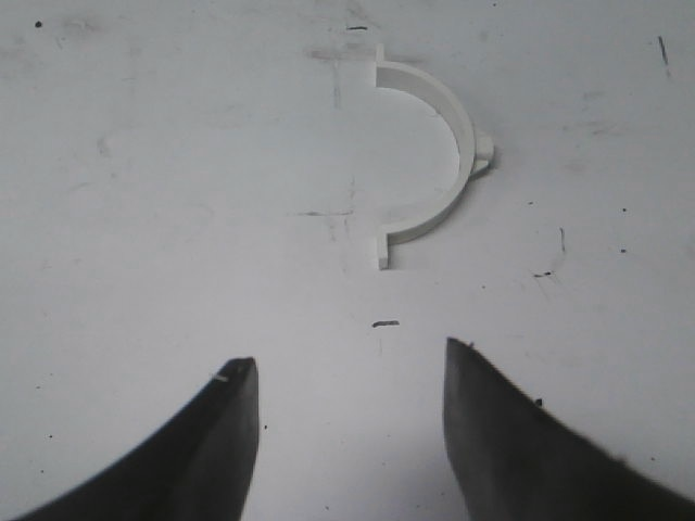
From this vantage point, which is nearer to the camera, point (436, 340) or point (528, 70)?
point (436, 340)

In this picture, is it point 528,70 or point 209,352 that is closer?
point 209,352

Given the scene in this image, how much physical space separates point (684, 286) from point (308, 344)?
8.66 inches

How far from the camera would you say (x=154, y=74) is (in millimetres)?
377

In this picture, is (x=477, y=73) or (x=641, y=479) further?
(x=477, y=73)

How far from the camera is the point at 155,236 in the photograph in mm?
335

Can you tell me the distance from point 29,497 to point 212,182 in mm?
202

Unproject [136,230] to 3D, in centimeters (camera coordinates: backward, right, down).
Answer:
(-33.6, -13.0, -1.1)

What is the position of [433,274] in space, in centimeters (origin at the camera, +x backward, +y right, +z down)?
(-32.0, 5.4, 1.6)

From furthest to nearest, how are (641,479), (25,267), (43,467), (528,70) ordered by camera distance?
(528,70) > (25,267) > (43,467) > (641,479)

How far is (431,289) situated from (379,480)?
0.356ft

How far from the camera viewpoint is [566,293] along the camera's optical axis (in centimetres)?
31.3

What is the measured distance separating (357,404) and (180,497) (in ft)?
0.776

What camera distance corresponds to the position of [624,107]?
1.162ft

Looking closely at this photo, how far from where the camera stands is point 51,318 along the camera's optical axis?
0.319 meters

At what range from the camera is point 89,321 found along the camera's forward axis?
0.317 meters

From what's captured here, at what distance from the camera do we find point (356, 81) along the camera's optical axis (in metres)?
0.369

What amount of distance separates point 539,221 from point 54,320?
0.972 ft

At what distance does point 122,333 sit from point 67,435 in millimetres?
60

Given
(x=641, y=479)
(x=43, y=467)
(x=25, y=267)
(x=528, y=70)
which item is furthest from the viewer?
(x=528, y=70)

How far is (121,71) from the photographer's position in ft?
1.242

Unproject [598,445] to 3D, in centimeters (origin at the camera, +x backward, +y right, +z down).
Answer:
(-28.5, 13.4, 10.4)

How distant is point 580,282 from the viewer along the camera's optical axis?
12.40 inches
